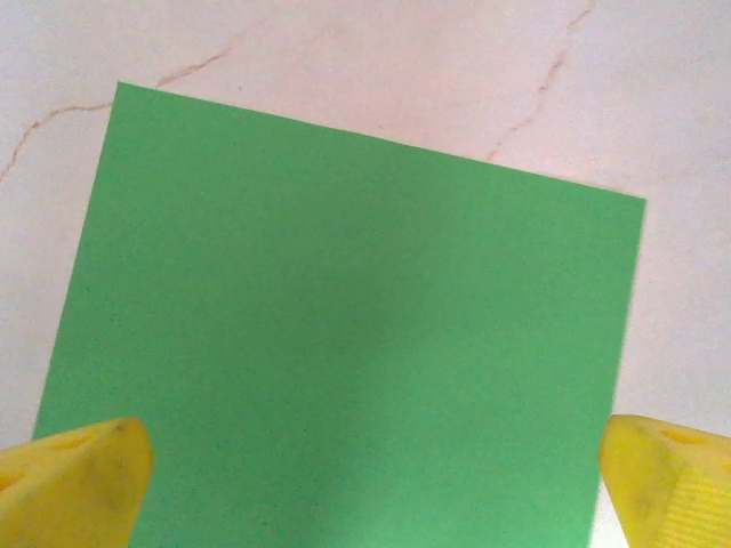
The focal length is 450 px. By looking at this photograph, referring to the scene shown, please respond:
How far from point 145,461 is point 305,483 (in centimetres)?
7.4

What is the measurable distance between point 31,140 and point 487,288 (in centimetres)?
16.8

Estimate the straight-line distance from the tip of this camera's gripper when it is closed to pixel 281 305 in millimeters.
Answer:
74

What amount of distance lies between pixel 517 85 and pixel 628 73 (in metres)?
0.044

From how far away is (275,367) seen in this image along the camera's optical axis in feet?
0.511

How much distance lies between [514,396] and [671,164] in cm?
10.7

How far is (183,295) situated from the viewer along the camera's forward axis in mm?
155

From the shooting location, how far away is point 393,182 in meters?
0.162

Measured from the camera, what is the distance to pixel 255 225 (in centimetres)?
15.8

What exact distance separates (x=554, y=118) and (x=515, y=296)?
0.225 feet

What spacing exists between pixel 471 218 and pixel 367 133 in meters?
0.049

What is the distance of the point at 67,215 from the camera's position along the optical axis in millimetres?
153

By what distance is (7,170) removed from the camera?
0.501 feet

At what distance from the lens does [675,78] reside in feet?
0.561

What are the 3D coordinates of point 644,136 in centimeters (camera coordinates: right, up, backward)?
(10.6, 5.2, -16.9)

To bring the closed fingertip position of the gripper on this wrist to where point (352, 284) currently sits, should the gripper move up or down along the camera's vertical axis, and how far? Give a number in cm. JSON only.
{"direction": "up", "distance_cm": 3.1}

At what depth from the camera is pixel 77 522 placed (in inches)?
2.88

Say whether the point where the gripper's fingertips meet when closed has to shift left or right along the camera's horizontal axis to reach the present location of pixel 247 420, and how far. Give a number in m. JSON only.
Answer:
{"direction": "left", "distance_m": 0.042}

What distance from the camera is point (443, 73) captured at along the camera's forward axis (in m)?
0.165

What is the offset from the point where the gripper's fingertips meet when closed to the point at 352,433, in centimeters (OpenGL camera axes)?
(-0.6, -2.1, -6.3)

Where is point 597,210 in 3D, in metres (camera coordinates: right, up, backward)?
(0.086, 0.023, -0.166)

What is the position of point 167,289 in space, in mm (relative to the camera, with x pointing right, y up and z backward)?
(-69, -6, -155)
